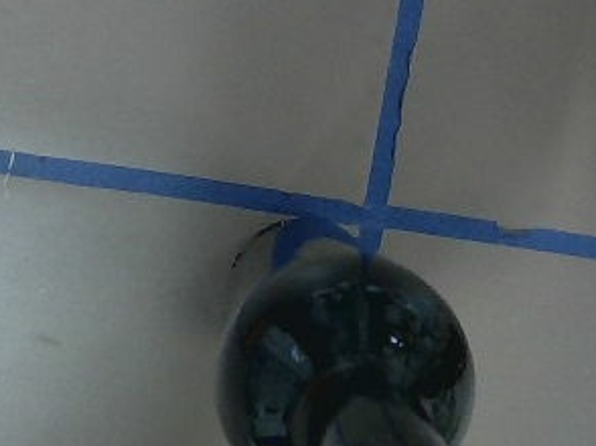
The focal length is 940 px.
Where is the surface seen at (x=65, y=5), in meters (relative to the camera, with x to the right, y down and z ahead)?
(-0.094, -0.088, 0.386)

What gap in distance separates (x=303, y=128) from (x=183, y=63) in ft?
0.18

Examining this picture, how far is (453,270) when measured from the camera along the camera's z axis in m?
0.41

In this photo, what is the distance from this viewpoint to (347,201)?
0.40 metres

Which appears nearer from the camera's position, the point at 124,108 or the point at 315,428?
the point at 315,428

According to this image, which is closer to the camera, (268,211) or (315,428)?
(315,428)

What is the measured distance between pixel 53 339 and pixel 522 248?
0.21 metres

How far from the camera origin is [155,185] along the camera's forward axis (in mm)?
395

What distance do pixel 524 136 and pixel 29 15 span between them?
8.32 inches

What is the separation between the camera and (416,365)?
9.12 inches

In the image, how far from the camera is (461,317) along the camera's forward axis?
0.41 m

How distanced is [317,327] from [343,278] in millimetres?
18

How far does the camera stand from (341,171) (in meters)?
0.40

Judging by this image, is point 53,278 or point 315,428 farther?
point 53,278

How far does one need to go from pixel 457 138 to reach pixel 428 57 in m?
0.04

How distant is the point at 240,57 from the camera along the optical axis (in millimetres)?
394

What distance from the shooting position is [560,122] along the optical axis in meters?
0.41

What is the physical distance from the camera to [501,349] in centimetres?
41.5

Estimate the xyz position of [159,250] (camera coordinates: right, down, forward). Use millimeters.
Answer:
(-59, 12, 399)

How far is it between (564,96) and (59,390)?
0.823 ft

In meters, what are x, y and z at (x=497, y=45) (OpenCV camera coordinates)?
(0.084, -0.074, 0.402)
